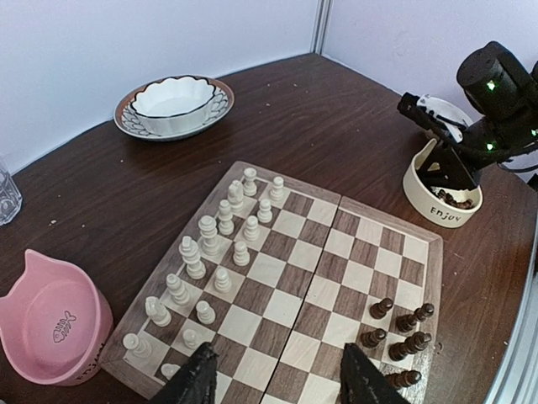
Along the approach axis only, how far from the fingertips to the board near [329, 256]?
Something like 17.8 cm.
Depth estimate for the pink bowl near [56, 316], please.
Maybe 22.1 cm.
Distance from the end of the fingers to the pale chessmen near [137, 345], please.
roughly 15.1 cm
What side-to-side motion aligns the claw with the board near [329, 256]?
Probably 5.2 cm right.
